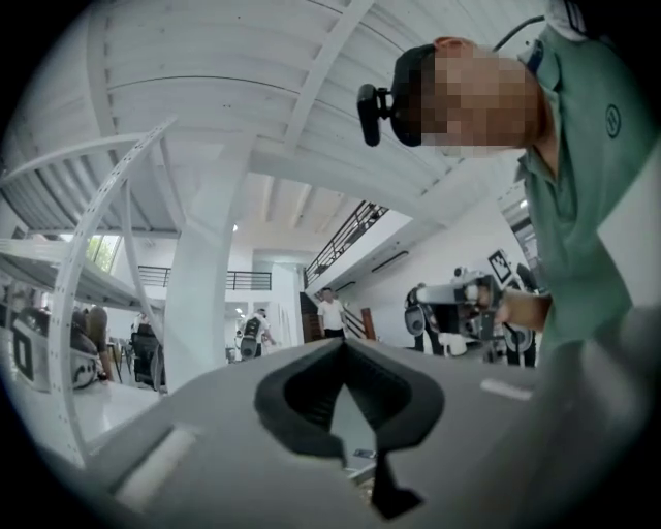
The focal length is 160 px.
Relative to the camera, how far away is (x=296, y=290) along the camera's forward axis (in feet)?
9.006

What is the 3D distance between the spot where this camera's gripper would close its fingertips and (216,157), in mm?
1396

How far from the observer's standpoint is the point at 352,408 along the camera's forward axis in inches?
58.11

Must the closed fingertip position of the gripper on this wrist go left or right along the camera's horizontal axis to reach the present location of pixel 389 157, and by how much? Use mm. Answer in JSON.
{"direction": "right", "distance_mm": 583}

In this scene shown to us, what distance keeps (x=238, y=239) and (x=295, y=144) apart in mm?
6424

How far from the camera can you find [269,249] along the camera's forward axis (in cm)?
669.3

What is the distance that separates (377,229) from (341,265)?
1.539 metres

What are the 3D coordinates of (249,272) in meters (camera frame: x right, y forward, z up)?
(-3.631, 5.754, -0.329)

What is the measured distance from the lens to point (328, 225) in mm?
7756

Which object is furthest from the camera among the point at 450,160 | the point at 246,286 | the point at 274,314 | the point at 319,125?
the point at 246,286

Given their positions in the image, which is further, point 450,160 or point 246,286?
point 246,286

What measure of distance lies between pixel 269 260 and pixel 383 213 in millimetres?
5908

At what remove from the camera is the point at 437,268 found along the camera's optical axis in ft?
10.640

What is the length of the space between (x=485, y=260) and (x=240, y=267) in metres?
7.754

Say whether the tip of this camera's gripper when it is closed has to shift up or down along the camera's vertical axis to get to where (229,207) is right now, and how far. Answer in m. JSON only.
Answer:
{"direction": "up", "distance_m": 0.377}

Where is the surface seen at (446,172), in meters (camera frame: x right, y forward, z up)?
(1.565, 1.835, 1.354)

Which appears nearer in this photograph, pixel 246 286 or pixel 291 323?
pixel 291 323

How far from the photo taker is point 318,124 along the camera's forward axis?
3.804 ft

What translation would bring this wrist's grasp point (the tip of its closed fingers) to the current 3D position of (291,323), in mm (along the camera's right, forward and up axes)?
(-899, 2611, -1058)

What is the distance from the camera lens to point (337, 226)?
23.939 ft

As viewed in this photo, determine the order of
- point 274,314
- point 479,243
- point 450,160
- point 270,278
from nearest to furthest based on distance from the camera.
point 450,160 < point 479,243 < point 274,314 < point 270,278

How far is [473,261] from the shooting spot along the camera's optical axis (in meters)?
2.582

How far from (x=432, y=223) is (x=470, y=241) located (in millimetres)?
904

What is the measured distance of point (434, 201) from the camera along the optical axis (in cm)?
220.1

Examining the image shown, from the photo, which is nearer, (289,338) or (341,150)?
(341,150)

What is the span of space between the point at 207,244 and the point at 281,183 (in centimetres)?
562.2

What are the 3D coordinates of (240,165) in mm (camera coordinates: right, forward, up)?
(-700, 882, 691)
